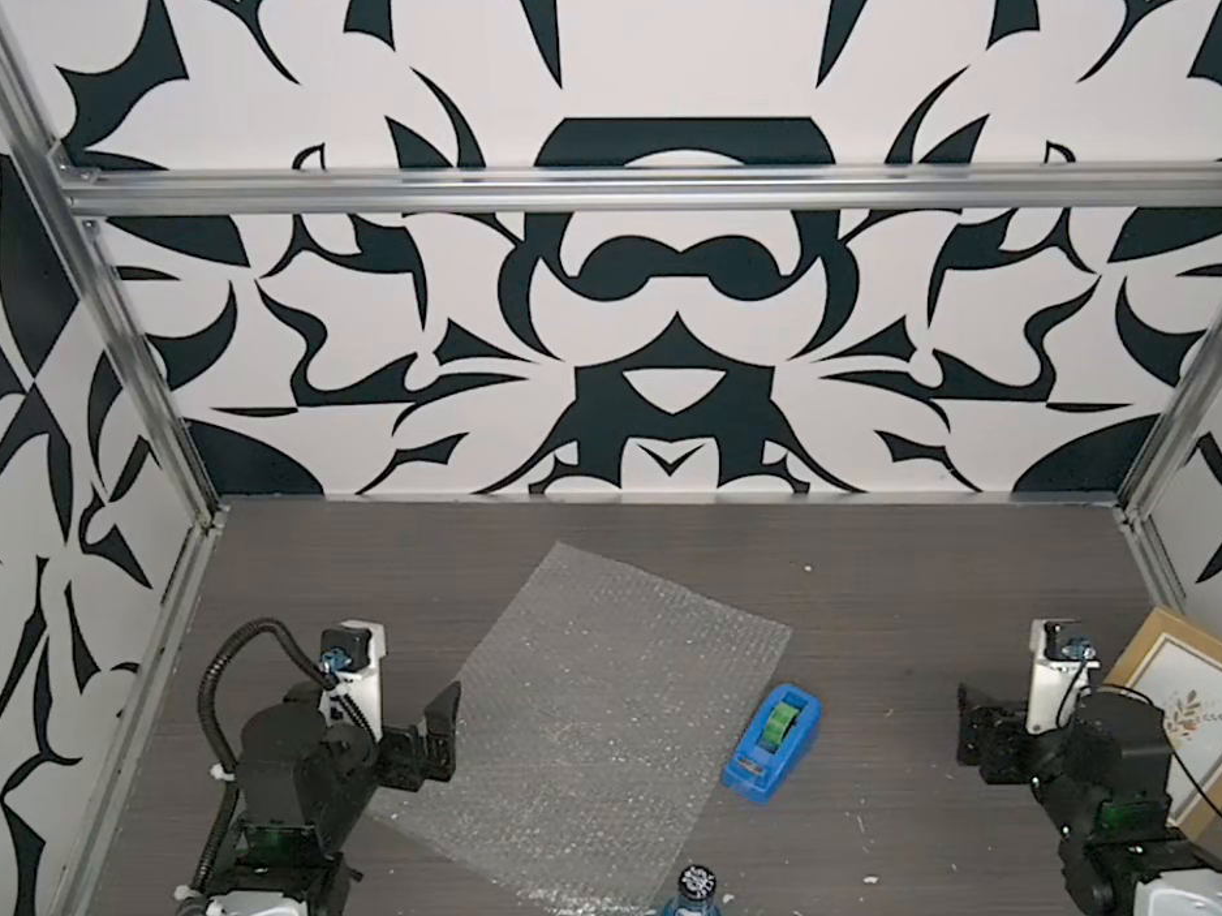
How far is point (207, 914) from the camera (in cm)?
56.7
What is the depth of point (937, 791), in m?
0.983
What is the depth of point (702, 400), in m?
1.160
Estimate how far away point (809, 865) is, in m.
0.930
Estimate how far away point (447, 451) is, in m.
1.217
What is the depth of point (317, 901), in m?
0.650
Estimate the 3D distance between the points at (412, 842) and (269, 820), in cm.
29.1
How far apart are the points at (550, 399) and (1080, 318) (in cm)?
59.5
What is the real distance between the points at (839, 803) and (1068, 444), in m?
0.569
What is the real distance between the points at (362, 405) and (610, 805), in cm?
55.5
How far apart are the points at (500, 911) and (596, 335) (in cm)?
61.5
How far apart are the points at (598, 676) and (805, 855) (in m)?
0.284
